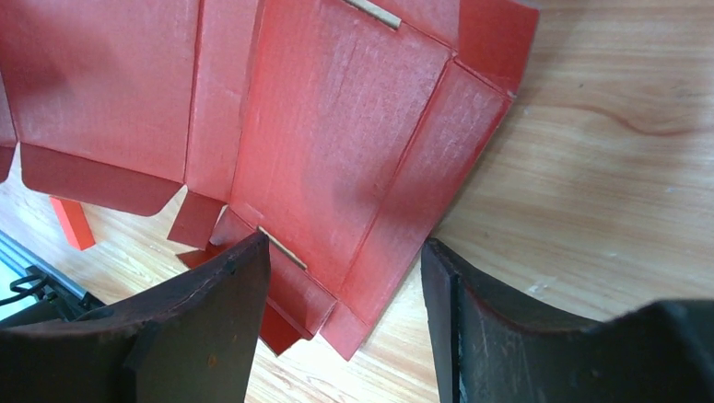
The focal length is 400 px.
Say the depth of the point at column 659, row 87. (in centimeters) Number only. 9.4
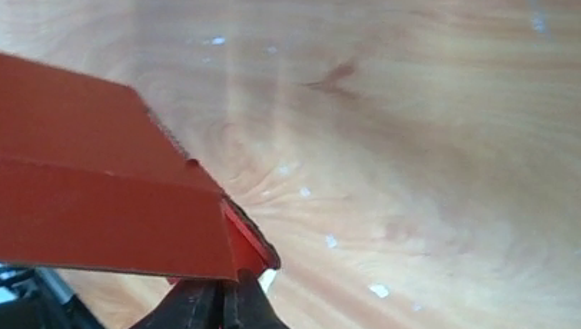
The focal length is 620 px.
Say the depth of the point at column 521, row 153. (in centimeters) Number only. 15.7
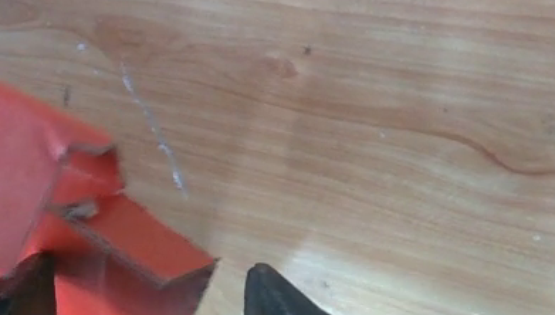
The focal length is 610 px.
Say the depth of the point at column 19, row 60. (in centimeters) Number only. 19.1
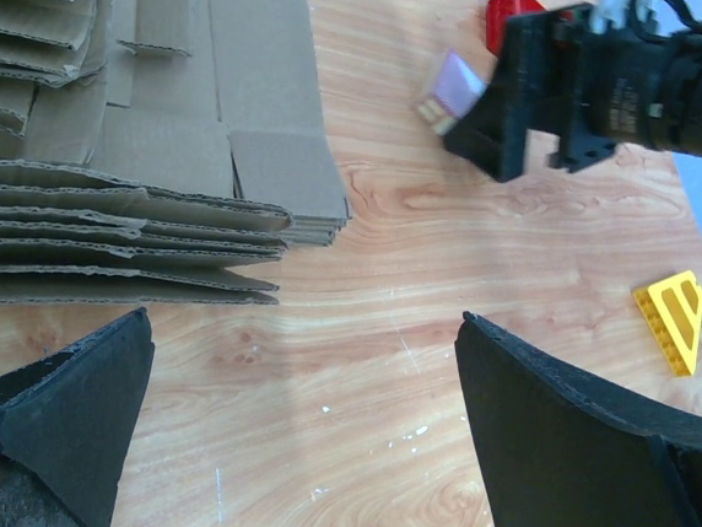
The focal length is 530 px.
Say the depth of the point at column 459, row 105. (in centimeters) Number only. 43.2
